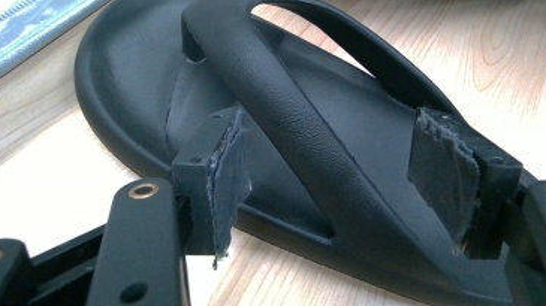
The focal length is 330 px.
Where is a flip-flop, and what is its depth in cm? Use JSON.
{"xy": [241, 75], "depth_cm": 13.5}
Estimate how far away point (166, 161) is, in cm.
15.1
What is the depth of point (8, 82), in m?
0.172
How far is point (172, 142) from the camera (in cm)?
15.8
